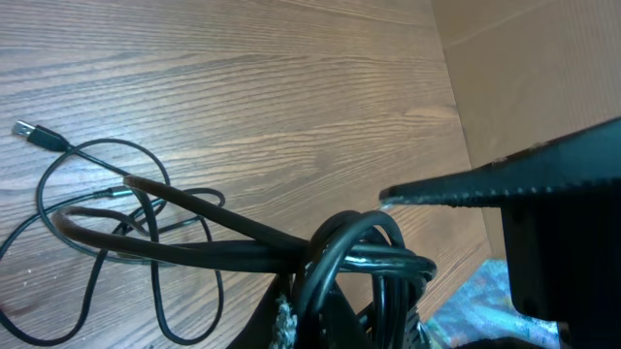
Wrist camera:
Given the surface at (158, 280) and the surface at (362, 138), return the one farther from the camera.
the surface at (362, 138)
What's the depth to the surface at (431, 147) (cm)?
73.3 cm
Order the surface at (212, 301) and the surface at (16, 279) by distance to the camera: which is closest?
the surface at (16, 279)
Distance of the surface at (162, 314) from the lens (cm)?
34.2 cm
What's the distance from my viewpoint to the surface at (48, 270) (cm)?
28.8 cm
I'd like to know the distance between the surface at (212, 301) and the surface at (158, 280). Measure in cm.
6.8 cm
